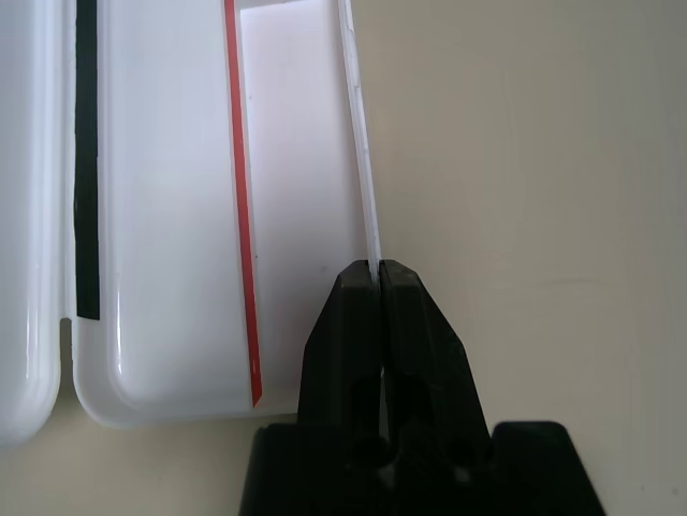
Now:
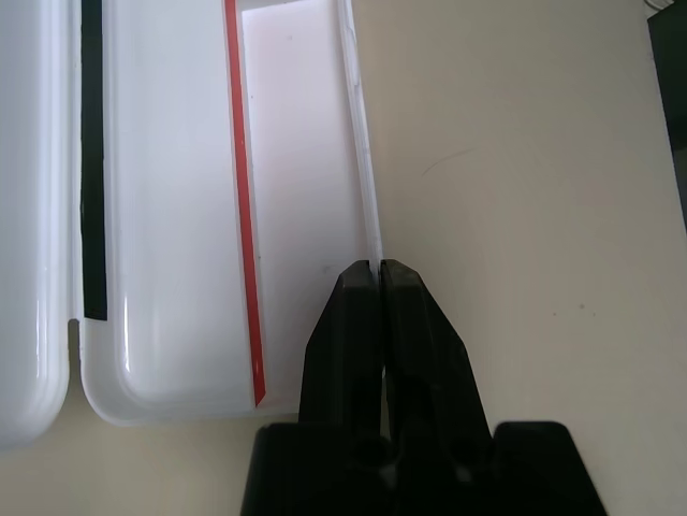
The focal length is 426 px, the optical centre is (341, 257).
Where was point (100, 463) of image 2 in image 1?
[107, 480]
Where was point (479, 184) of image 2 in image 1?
[602, 319]
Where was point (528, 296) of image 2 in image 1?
[626, 459]
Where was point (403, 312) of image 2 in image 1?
on the gripper
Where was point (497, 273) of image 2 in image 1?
[597, 422]
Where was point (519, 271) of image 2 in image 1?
[621, 428]
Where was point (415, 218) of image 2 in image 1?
[525, 332]
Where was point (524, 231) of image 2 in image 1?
[638, 387]
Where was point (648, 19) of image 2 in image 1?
out of view
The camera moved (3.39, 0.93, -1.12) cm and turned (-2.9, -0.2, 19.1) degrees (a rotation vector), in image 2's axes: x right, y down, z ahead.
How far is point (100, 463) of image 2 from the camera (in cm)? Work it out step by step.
Match in image 1: (107, 480)
Lens distortion: small
Without the rotation = (107, 480) rotated by (2.9, 0.2, -19.1) degrees = (195, 515)
Shift in x = 195 − 100 = 95 px
Pixels from centre = 195 − 341 = -146 px
Depth = (focal length × move right − pixels from centre × move ahead) / shift = (426 × 3.39 − (-146) × (-1.12)) / 95 = (1444.14 − 163.52) / 95 = 1280.62 / 95 = 13.5 cm
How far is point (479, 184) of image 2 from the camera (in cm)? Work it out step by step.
Match in image 1: (602, 319)
Lens distortion: small
Without the rotation = (602, 319) rotated by (2.9, 0.2, -19.1) degrees = (606, 209)
Shift in x = 606 − 479 = 127 px
Pixels from centre = 606 − 341 = 265 px
Depth = (focal length × move right − pixels from centre × move ahead) / shift = (426 × 3.39 − 265 × (-1.12)) / 127 = (1444.14 − (-296.8)) / 127 = 1740.94 / 127 = 13.7 cm
